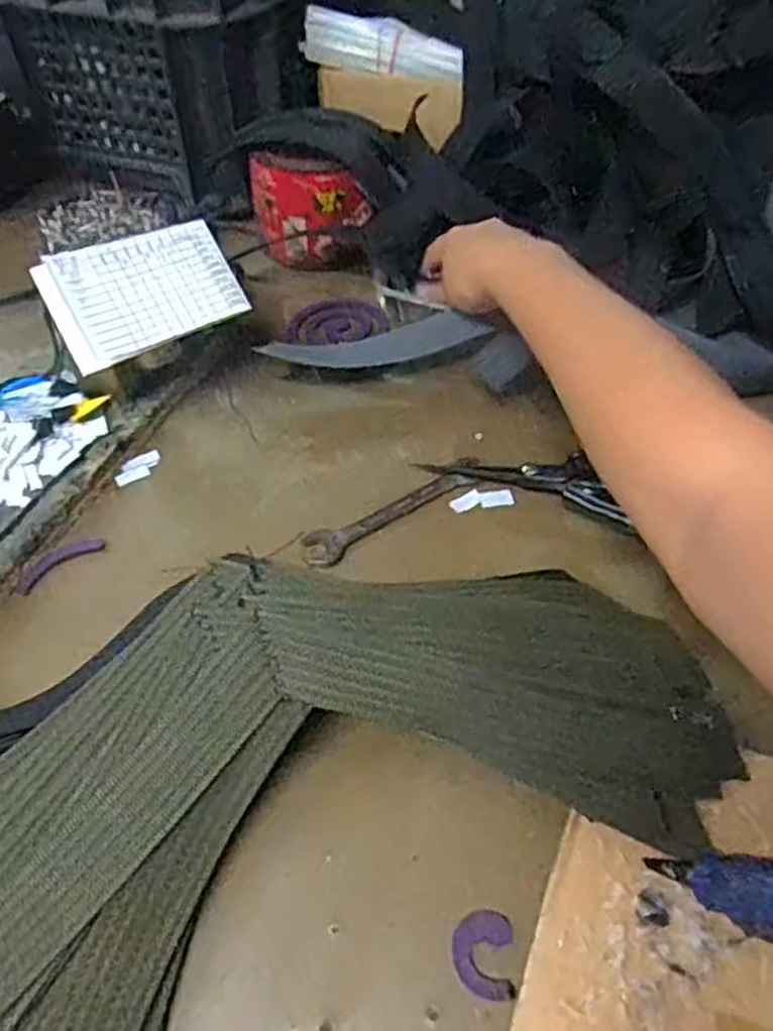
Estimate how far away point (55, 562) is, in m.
0.42
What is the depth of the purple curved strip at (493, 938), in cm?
30.7
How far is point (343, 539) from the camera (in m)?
0.45
